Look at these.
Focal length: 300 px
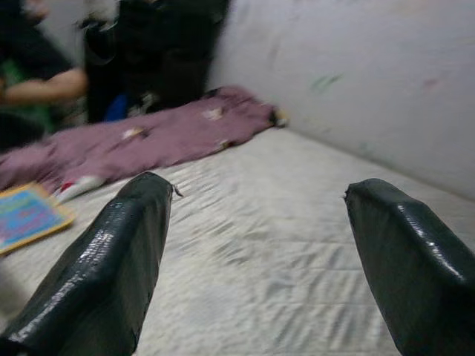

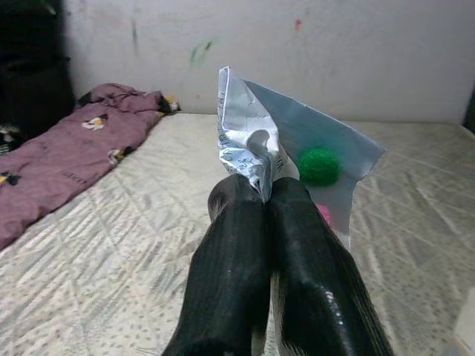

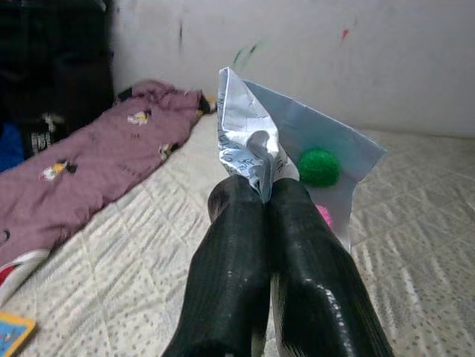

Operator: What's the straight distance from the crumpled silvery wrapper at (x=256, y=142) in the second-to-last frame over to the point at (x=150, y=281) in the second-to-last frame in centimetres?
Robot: ~54.0cm
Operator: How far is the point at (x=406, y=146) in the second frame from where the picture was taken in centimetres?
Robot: ~102.5cm
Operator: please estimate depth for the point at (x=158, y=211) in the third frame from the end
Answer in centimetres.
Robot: ~8.6cm
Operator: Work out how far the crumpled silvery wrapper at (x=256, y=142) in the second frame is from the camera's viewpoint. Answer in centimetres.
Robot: ~9.7cm
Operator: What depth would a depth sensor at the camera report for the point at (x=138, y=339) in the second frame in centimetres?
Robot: ~46.9cm
